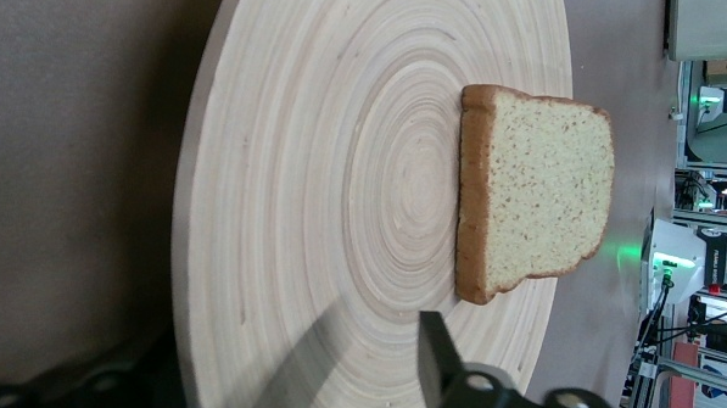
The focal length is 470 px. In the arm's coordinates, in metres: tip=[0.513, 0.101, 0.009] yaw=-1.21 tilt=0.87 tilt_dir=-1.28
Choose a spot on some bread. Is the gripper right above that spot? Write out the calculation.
Bread: at (538, 188)
Spot straight below the gripper: (311, 328)
Gap right in the picture ≈ 0.163 m
Gap up in the picture ≈ 0.023 m
Picture right, in the arm's axes = (cos(yaw), sin(yaw)) = (cos(-1.21), sin(-1.21)) = (0.353, -0.936)
Picture up, in the arm's axes = (-sin(yaw), cos(yaw)) = (0.936, 0.353)
Move = gap right × picture right + gap up × picture up = 0.163 × (0.353, -0.936) + 0.023 × (0.936, 0.353) = (0.079, -0.144) m
New position = tip + move = (0.513, 0.101) + (0.079, -0.144) = (0.592, -0.043) m
Length of the move = √(0.079² + (-0.144)²) = 0.164 m
Lined up (within 0.02 m)? 0.164 ≥ 0.02, so no
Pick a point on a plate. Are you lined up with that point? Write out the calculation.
Plate: at (350, 122)
Spot straight below the gripper: (311, 328)
Gap right in the picture ≈ 0.025 m
Gap up in the picture ≈ 0.070 m
Picture right, in the arm's axes = (cos(yaw), sin(yaw)) = (cos(-1.21), sin(-1.21)) = (0.353, -0.936)
Picture up, in the arm's axes = (-sin(yaw), cos(yaw)) = (0.936, 0.353)
Move = gap right × picture right + gap up × picture up = 0.025 × (0.353, -0.936) + 0.070 × (0.936, 0.353) = (0.074, 0.001) m
New position = tip + move = (0.513, 0.101) + (0.074, 0.001) = (0.587, 0.102) m
Length of the move = √(0.074² + 0.001²) = 0.074 m
Lined up (within 0.02 m)? 0.074 ≥ 0.02, so no
